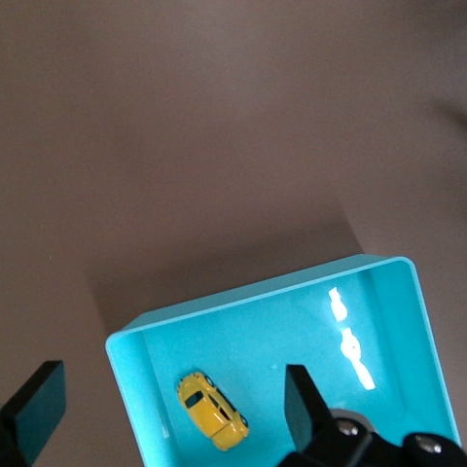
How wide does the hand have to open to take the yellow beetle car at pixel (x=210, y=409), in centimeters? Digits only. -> 4.7
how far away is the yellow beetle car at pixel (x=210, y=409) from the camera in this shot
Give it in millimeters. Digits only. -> 456
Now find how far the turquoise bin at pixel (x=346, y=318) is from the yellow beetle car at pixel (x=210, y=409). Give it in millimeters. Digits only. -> 204
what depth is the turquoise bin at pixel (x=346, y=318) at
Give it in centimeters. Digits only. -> 47.5
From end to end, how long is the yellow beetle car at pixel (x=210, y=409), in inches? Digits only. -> 4.1
